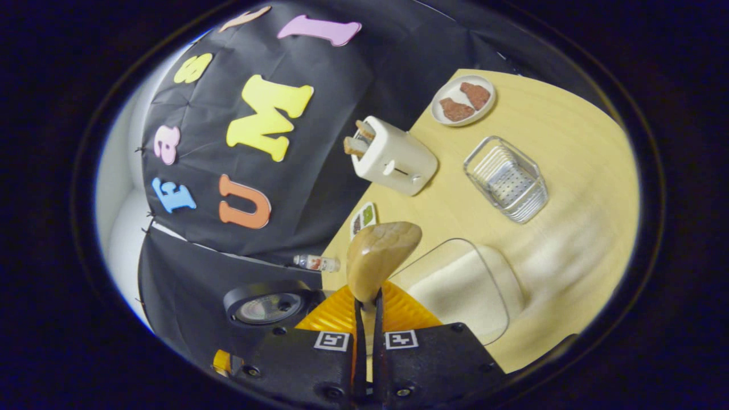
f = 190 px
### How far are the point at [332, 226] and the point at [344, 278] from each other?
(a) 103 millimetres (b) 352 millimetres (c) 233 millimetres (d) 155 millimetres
(b)

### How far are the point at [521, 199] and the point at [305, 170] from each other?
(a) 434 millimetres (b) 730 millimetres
(b)

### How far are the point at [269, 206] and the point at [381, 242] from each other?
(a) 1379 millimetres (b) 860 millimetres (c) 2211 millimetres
(b)

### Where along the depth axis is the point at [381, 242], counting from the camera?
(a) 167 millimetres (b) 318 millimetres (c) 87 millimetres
(c)

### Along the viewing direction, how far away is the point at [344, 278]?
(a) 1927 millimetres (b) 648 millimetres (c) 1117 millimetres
(b)

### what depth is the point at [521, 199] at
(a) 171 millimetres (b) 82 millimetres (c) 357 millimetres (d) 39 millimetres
(a)

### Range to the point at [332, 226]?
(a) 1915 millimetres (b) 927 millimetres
(b)

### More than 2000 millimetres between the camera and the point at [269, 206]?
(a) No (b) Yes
(a)

